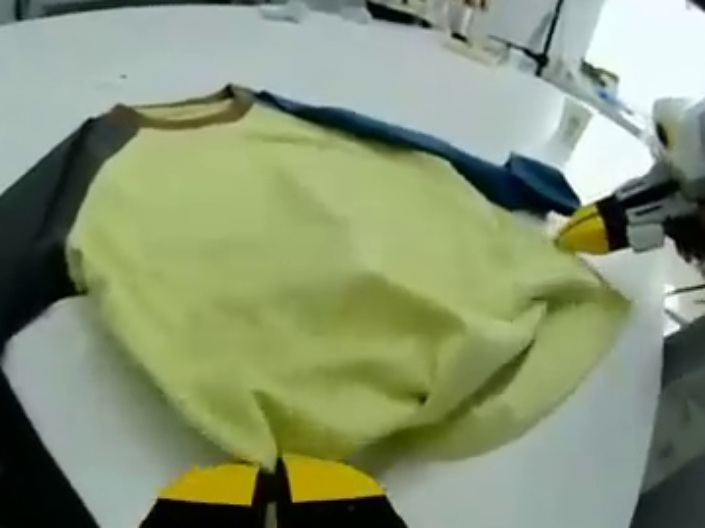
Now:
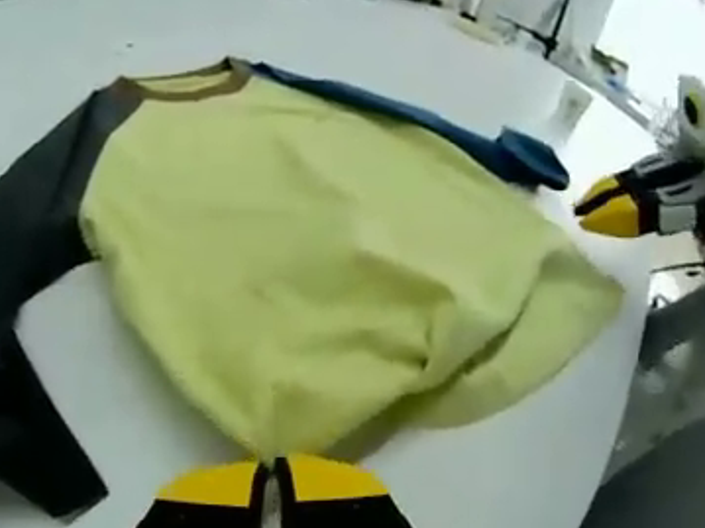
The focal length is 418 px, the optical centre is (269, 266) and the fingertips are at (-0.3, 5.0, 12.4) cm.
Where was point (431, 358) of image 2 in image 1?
[432, 393]
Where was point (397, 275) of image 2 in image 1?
[401, 304]
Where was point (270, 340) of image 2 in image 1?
[268, 372]
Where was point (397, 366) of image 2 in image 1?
[397, 401]
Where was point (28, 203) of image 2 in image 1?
[14, 234]
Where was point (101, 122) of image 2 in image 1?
[94, 151]
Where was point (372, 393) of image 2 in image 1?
[373, 426]
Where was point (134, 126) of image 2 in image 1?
[129, 155]
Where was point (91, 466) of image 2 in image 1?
[84, 507]
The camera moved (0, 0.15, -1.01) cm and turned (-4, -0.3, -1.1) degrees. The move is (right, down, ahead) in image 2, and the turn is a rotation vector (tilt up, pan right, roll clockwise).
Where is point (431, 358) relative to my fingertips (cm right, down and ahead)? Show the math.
Same point in image 1: (432, 393)
Lens distortion: too large to triangulate
Depth by eye ≈ 17.7 cm
Right of the camera ≈ 7.4 cm
Down from the camera ≈ 4.2 cm
From the fingertips = (right, down, depth) − fingertips = (7.4, 4.2, 17.7) − (-0.3, 5.0, 12.4) = (7.7, -0.8, 5.3) cm
Between the fingers? no
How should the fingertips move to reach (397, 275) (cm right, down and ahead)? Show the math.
Same point in image 1: (401, 304)
Lens distortion: small
With the camera's turn undone = (401, 304) rotated by (4, 0.3, 1.1) degrees = (402, 277)
Disparity in x = 402 − 397 = 5 px, too small to triangulate
Depth by eye ≈ 20.8 cm
Right of the camera ≈ 6.6 cm
Down from the camera ≈ 0.5 cm
From the fingertips = (right, down, depth) − fingertips = (6.6, 0.5, 20.8) − (-0.3, 5.0, 12.4) = (6.9, -4.5, 8.4) cm
Between the fingers? no
